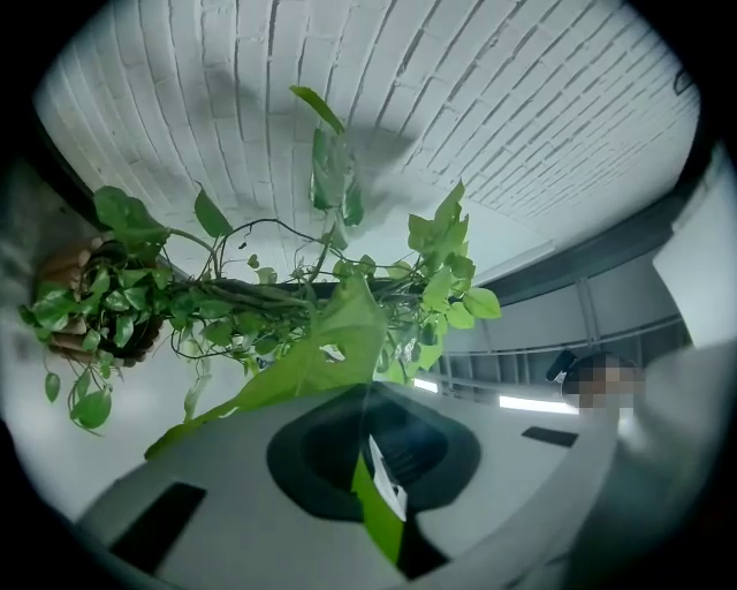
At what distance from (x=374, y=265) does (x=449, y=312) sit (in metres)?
0.39

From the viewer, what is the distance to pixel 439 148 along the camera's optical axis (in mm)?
409

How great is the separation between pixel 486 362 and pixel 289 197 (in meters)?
3.23

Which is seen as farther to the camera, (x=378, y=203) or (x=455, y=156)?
(x=378, y=203)

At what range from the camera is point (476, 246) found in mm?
1062

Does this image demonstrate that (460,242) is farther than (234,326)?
No

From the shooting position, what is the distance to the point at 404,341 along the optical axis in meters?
0.42

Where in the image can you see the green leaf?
[328,352]

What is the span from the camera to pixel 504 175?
488 mm

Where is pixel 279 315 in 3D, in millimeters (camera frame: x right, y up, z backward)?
(-250, -61, -463)

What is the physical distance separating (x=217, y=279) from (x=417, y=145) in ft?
2.29

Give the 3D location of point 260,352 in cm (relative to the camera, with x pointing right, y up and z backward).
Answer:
(-31.1, -17.2, -45.1)

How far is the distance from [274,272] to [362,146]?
53.7cm

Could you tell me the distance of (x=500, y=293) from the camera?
212.8 cm

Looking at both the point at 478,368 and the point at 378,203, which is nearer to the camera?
the point at 378,203

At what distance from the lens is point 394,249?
999 mm

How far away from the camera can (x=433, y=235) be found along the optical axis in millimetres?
505

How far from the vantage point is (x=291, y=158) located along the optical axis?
401 millimetres
